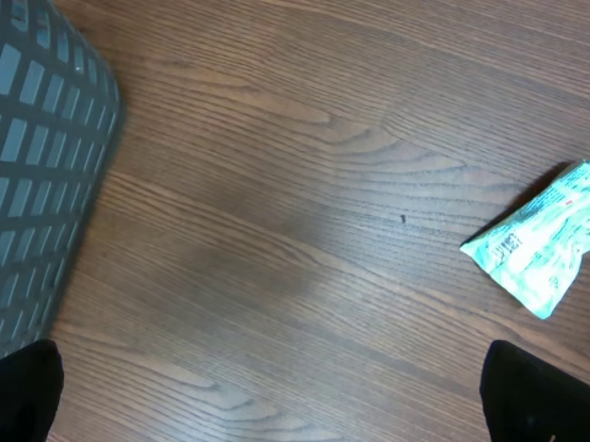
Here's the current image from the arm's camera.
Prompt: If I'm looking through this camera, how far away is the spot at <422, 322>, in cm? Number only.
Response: 38.3

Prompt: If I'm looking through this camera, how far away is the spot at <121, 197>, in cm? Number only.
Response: 39.1

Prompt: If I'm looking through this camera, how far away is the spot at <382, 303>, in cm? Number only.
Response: 38.4

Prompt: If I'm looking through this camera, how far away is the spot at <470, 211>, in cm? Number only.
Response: 38.0

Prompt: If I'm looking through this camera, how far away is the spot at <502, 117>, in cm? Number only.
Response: 37.8

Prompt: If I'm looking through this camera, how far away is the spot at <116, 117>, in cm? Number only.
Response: 35.9

